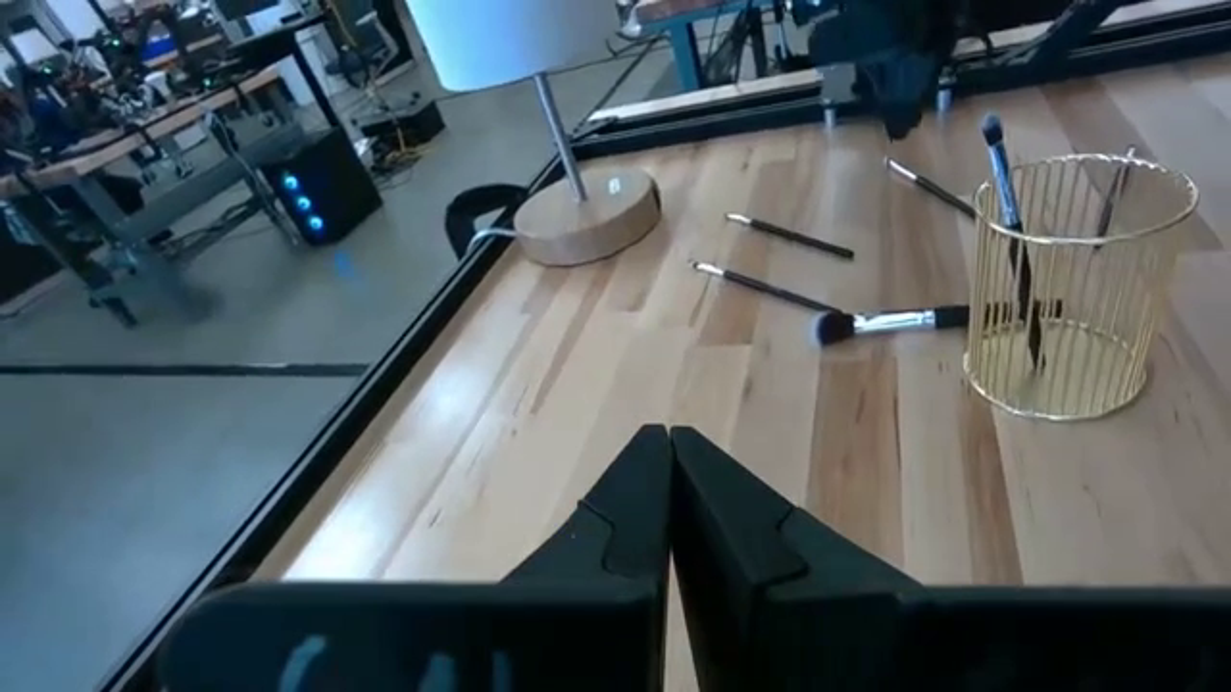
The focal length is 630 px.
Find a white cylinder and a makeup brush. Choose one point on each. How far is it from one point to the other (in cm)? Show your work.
White cylinder: at (497, 41), depth ≈ 45.3 cm
Makeup brush: at (993, 131), depth ≈ 28.3 cm
Difference across the image ≈ 28.9 cm
Depth difference = 45.3 − 28.3 = 17.0 cm
Straight-line distance = √(difference across the image² + depth difference²) = √(28.9² + 17.0²) = 33.5 cm
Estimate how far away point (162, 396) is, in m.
2.542
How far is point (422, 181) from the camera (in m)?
3.837
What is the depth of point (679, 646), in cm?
26.8
